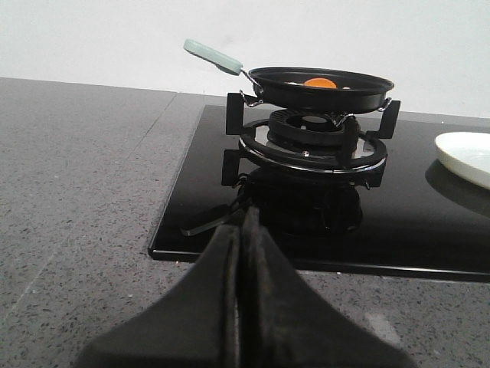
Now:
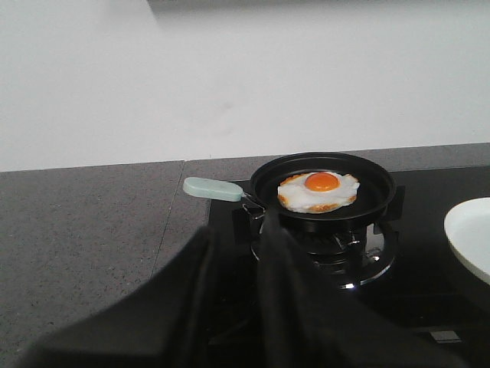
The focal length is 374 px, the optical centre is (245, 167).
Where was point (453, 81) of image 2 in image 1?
[449, 47]
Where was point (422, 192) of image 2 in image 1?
[411, 133]
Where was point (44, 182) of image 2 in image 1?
[29, 85]
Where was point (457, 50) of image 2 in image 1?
[456, 15]
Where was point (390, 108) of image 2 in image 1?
[386, 66]
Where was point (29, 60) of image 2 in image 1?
out of view
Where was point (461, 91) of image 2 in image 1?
[455, 58]
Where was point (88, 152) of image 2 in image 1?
[80, 68]
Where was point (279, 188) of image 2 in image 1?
hidden
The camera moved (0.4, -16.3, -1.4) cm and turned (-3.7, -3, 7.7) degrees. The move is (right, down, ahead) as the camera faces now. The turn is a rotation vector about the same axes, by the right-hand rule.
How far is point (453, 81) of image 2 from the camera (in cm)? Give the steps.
Match in image 1: (449, 47)
Lens distortion: small
Corrected for the turn = (449, 47) rotated by (3.7, 3, -7.7) degrees = (460, -14)
Disparity in y = -14 - 81 = -95 px
Pixels from centre = -14 - 167 = -181 px
Depth = (focal length * move down - pixels from centre * move ahead) / disparity = (374 * (-16.3) - (-181) * (-1.4)) / (-95) = (-6096.2 - 253.4) / (-95) = -6349.6 / (-95) = 66.8 cm
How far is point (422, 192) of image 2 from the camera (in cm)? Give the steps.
Match in image 1: (411, 133)
Lens distortion: small
Corrected for the turn = (411, 133) rotated by (3.7, 3, -7.7) degrees = (429, 83)
Disparity in y = 83 - 192 = -109 px
Pixels from centre = 83 - 167 = -84 px
Depth = (focal length * move down - pixels from centre * move ahead) / disparity = (374 * (-16.3) - (-84) * (-1.4)) / (-109) = (-6096.2 - 117.6) / (-109) = -6213.8 / (-109) = 57.0 cm
